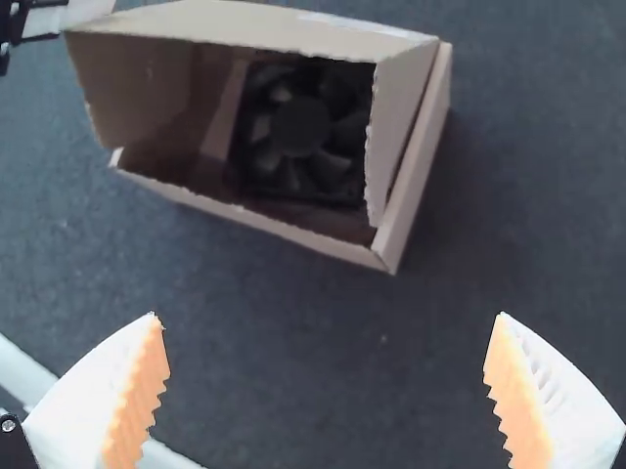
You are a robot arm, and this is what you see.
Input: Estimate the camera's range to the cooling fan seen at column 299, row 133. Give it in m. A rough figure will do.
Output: 0.34 m
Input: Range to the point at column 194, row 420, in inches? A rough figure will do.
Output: 14 in
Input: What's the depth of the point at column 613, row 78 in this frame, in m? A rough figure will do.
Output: 0.34 m
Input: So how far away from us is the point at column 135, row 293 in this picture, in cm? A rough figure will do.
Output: 39 cm
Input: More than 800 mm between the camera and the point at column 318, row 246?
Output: No
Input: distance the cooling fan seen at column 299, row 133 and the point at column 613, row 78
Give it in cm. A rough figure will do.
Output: 25 cm
